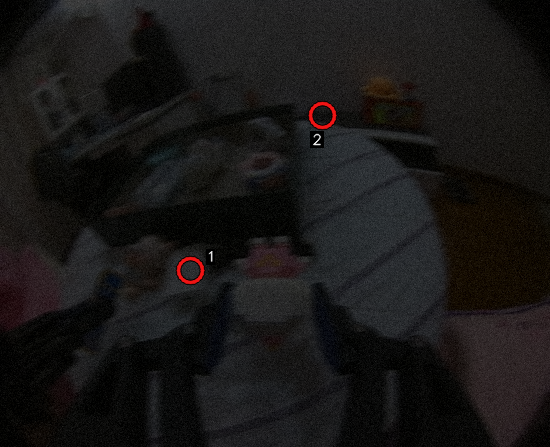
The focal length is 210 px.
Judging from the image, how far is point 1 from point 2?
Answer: about 1.278 meters
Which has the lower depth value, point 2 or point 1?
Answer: point 1
